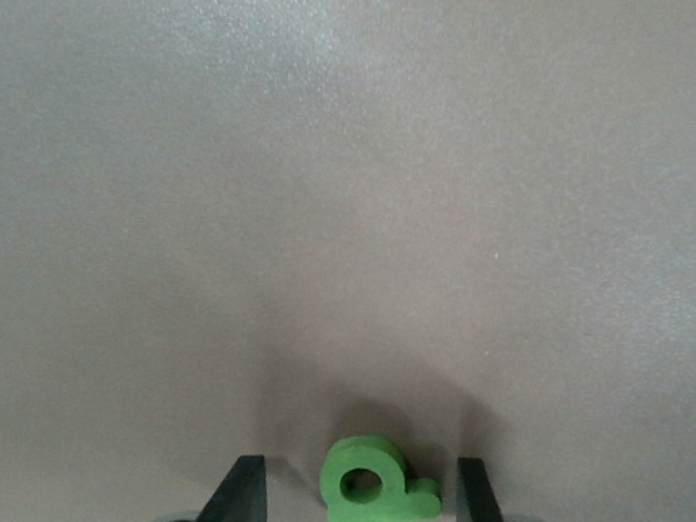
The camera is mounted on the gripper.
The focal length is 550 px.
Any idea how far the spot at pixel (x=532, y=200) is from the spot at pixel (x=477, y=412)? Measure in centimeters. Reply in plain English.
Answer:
I'd say 5.9 centimetres.
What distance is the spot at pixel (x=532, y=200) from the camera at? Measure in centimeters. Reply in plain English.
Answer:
The camera is 14.1 centimetres from the spot at pixel (x=532, y=200).
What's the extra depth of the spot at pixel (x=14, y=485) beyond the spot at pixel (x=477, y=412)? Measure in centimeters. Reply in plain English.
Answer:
The spot at pixel (x=14, y=485) is farther by 2.3 centimetres.
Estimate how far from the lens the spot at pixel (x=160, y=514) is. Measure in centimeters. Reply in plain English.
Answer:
The depth is 16.4 centimetres.
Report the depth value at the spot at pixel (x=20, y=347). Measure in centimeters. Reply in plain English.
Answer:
Depth: 16.6 centimetres.
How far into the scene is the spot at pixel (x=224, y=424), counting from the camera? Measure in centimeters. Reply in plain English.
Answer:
The spot at pixel (x=224, y=424) sits about 15.9 centimetres away.
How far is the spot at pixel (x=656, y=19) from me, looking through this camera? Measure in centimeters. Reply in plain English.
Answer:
That's 13.3 centimetres.
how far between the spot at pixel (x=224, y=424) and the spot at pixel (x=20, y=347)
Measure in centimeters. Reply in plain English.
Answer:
I'd say 6.4 centimetres.
